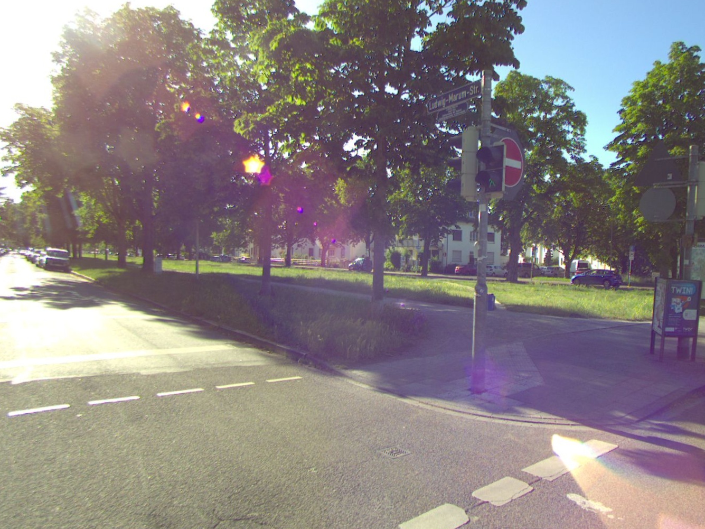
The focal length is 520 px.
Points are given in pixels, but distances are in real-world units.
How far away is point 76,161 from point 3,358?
28547 millimetres

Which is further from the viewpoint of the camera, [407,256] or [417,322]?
[407,256]

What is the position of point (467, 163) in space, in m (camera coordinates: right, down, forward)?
(1.43, -1.21, 6.50)

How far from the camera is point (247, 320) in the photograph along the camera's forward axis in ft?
40.0

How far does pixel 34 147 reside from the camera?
2902 cm

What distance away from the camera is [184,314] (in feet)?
47.5

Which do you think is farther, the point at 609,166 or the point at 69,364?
the point at 609,166

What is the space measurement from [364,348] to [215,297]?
30.4ft

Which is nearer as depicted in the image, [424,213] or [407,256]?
[424,213]

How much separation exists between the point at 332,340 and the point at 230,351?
1.79m

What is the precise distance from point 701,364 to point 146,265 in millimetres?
31762

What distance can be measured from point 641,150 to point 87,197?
131 feet

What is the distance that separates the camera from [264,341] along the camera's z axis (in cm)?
987

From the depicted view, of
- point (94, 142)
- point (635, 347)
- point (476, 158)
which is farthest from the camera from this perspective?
point (94, 142)

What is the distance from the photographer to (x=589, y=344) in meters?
9.07

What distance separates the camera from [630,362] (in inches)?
303

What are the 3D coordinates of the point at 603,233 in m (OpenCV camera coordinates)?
(24.69, -2.90, 50.71)

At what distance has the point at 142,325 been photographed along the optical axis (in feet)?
37.9

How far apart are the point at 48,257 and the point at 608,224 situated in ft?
167

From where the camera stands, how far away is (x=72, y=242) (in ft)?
249

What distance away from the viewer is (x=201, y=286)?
2094 cm

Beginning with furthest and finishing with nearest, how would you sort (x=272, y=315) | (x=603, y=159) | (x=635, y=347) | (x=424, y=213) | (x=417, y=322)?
(x=424, y=213)
(x=603, y=159)
(x=272, y=315)
(x=417, y=322)
(x=635, y=347)

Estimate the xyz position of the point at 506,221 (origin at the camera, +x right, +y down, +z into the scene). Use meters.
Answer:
(11.47, -3.06, 38.59)
